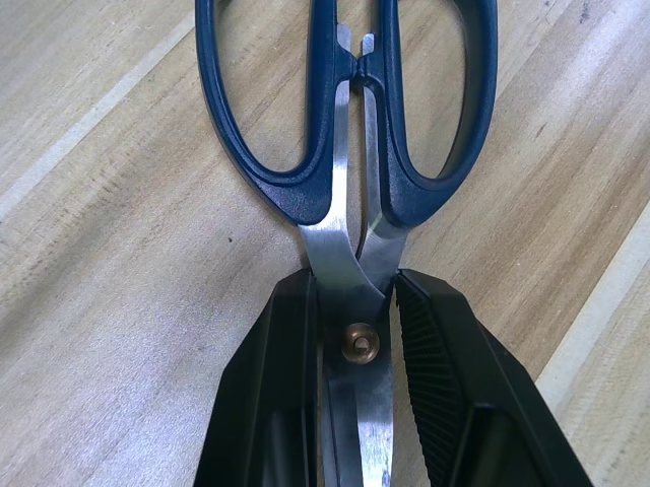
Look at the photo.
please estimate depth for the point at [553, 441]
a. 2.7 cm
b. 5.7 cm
b
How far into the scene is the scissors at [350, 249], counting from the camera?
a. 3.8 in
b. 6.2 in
a
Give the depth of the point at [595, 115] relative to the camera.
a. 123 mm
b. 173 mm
a
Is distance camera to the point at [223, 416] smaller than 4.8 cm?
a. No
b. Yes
a
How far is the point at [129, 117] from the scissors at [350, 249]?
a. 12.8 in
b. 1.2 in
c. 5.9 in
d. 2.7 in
d
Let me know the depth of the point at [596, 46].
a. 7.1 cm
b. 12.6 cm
b
